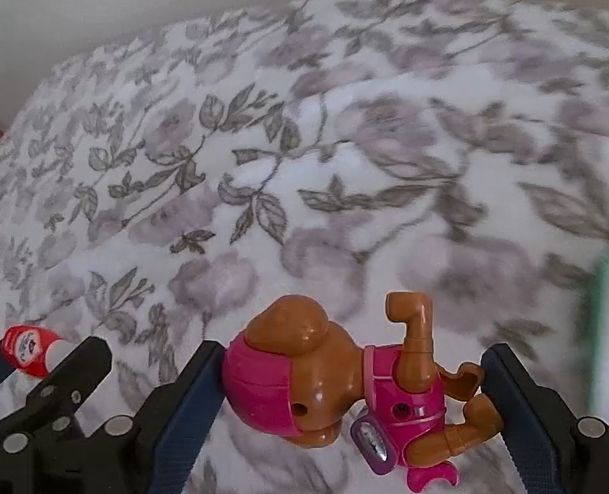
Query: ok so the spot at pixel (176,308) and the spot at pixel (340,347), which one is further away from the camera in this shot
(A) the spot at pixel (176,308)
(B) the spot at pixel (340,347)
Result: (A)
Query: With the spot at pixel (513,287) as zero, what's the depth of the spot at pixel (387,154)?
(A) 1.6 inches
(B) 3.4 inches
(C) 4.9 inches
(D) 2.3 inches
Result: (D)
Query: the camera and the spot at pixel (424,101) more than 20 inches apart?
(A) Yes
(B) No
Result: (B)
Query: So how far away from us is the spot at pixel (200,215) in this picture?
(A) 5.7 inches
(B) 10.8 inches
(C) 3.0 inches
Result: (B)
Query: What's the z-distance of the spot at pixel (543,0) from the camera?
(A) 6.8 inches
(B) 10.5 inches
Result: (B)
